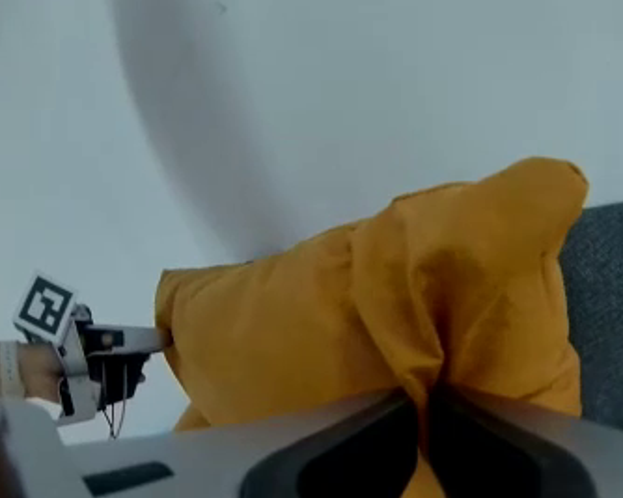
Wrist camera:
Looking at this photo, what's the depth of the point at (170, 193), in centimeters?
It's 47.2 centimeters away.
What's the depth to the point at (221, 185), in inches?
The camera is 14.5 inches from the point at (221, 185).
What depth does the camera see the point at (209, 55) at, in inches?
9.6 inches or so.
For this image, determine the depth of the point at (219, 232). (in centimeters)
About 45.9 centimeters from the camera.
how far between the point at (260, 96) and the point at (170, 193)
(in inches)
Around 11.7 inches.
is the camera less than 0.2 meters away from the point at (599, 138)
Yes.
